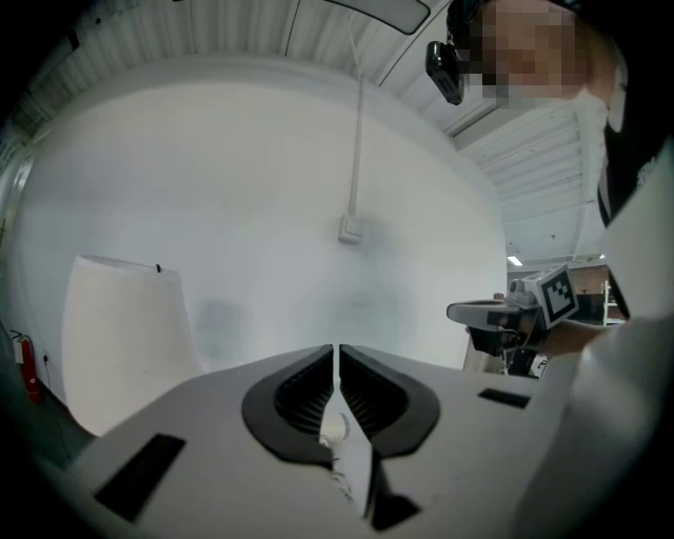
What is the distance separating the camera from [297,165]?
0.549m

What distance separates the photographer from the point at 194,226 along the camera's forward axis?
412 millimetres

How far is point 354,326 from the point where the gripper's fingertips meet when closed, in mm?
481

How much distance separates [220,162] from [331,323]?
0.725 metres

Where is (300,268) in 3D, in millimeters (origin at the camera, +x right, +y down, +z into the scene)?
(-123, 1, 520)

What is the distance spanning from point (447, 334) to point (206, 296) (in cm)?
109.4

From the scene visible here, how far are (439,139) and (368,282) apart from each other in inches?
55.62

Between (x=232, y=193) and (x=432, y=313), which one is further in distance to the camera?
(x=432, y=313)

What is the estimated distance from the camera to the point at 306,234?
53.8 cm

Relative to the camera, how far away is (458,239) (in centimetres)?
85.5

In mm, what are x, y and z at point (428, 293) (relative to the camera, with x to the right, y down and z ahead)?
(437, 119, 706)

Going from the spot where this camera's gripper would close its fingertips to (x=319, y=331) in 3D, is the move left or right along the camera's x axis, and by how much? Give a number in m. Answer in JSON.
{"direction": "left", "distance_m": 0.069}

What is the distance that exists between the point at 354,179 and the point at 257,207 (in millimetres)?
408

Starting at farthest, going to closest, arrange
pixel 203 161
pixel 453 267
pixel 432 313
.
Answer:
pixel 453 267 > pixel 432 313 > pixel 203 161

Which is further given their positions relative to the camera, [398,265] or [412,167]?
[412,167]

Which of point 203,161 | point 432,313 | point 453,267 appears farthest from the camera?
point 453,267

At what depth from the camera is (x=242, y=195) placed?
1.556ft

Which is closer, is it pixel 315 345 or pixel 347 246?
pixel 315 345

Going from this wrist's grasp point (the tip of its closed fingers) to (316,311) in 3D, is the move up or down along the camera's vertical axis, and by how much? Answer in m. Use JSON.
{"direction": "down", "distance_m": 0.090}

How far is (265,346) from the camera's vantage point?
456 millimetres

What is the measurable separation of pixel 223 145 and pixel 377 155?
0.697 m

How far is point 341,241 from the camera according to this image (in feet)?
1.899

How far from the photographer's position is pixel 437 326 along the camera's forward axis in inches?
28.04

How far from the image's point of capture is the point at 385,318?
608mm

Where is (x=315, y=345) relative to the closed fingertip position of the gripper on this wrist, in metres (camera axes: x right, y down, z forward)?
(-0.083, 0.209, 0.397)

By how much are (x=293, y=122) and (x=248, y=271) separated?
2.243 ft

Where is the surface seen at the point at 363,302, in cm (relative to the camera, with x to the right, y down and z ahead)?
(9.8, 12.7, 58.3)
